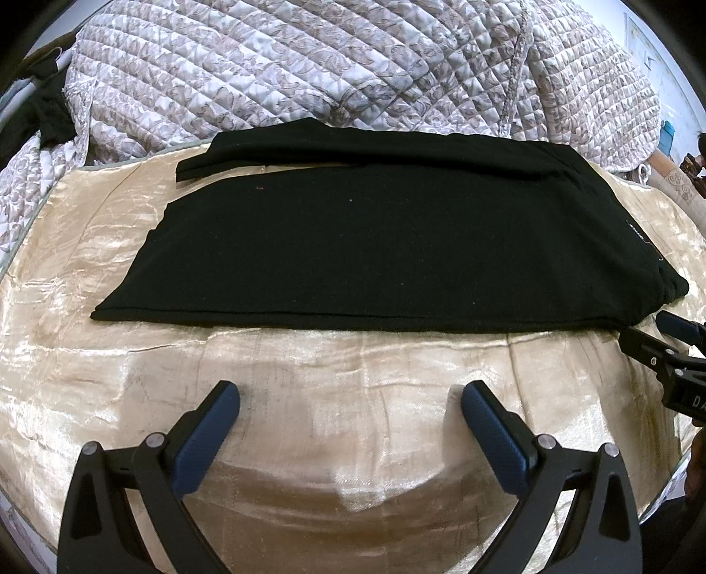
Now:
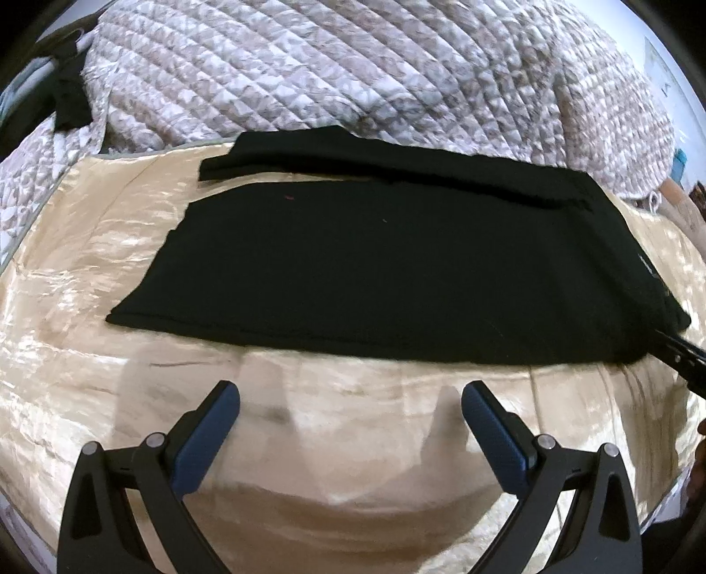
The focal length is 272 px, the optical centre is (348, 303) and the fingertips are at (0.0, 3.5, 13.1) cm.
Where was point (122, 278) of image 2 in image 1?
[107, 279]
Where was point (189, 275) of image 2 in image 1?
[165, 268]
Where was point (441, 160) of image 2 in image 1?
[413, 141]
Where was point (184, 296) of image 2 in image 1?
[160, 287]
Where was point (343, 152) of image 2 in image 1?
[312, 141]
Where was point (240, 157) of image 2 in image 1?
[214, 155]
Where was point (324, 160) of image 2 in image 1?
[295, 150]
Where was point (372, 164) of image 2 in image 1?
[345, 150]
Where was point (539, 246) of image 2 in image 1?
[519, 216]
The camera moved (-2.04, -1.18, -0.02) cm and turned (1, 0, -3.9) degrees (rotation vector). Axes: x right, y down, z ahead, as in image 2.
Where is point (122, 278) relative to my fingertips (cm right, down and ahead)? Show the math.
In image 1: (107, 279)
Lens distortion: too large to triangulate
Depth ≈ 16.1 cm
Right of the camera ≈ -18.1 cm
Down from the camera ≈ -2.0 cm
Offset = (right, down, depth) − fingertips = (-18.1, -2.0, 16.1) − (0.0, 3.5, 13.1) = (-18.1, -5.5, 3.0) cm
Between the fingers? no
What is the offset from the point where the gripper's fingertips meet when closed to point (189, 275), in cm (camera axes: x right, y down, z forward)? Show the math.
In image 1: (165, 268)
Lens distortion: too large to triangulate
Depth ≈ 15.5 cm
Right of the camera ≈ -10.4 cm
Down from the camera ≈ -1.8 cm
Offset = (right, down, depth) − fingertips = (-10.4, -1.8, 15.5) − (0.0, 3.5, 13.1) = (-10.4, -5.3, 2.4) cm
Between the fingers? no
